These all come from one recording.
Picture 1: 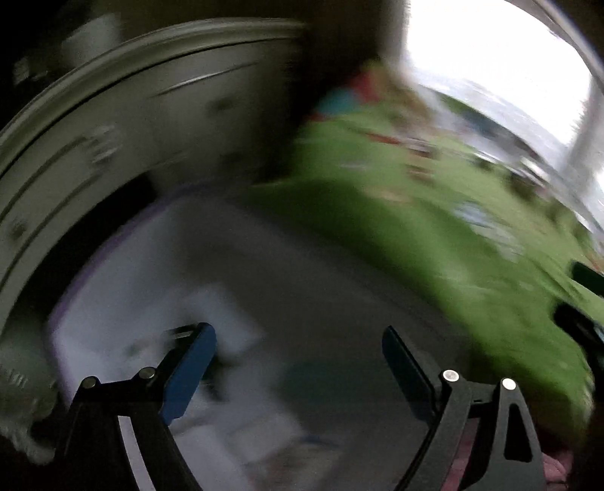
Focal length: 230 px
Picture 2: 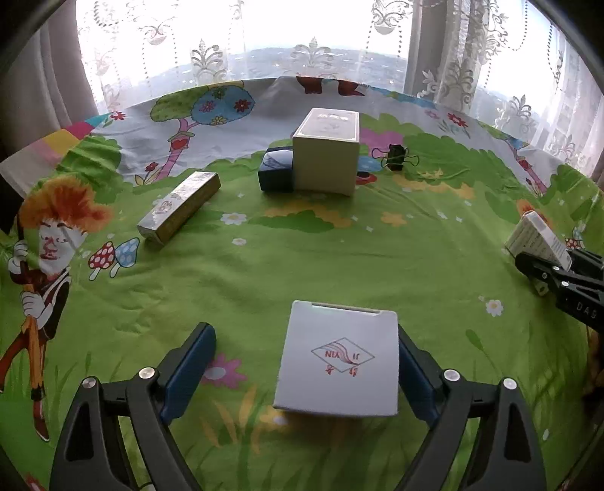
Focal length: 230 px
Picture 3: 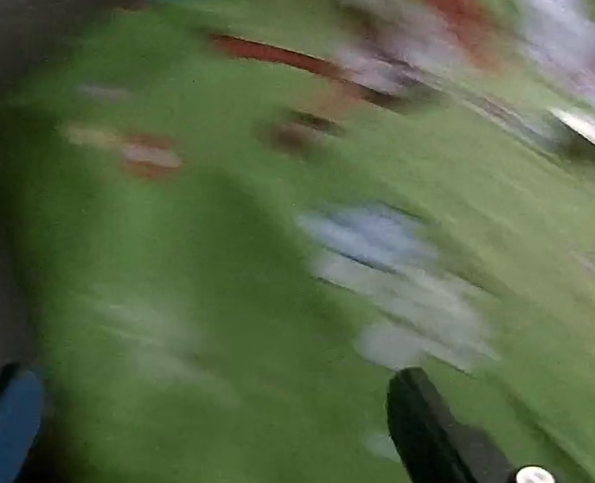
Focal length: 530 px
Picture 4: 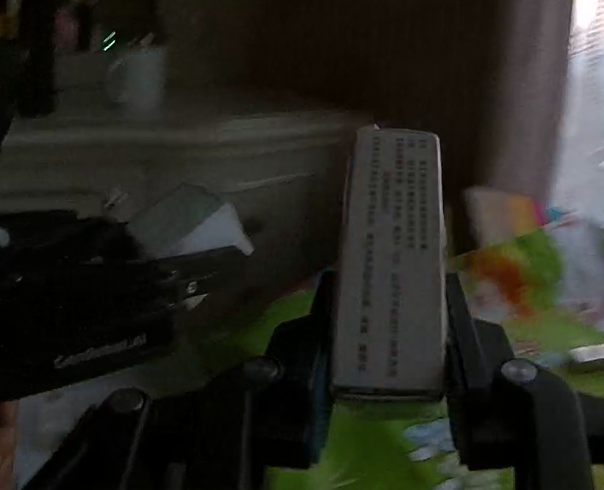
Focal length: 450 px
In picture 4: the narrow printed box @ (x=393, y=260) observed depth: 3.9 inches.
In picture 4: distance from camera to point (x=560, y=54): 21.4 inches.
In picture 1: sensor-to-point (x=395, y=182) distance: 8.5 inches.
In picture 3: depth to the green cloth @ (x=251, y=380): 7.1 inches.
